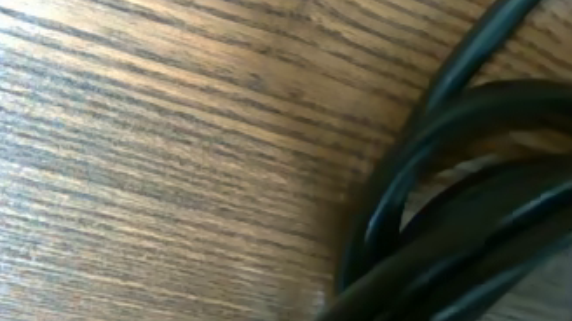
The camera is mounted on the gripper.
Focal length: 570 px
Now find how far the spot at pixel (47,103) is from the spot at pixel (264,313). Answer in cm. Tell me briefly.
From the spot at pixel (264,313) to the spot at pixel (47,103) it is 5.4 cm.
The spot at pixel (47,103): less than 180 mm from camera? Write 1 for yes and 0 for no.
1
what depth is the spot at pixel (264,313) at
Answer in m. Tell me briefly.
The spot at pixel (264,313) lies at roughly 0.109 m from the camera.
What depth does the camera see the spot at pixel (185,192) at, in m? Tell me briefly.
Along the camera's viewing axis, the spot at pixel (185,192) is 0.100 m out.
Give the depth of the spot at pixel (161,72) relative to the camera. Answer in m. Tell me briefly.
The spot at pixel (161,72) lies at roughly 0.093 m from the camera.
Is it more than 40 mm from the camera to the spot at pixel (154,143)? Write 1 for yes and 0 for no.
1
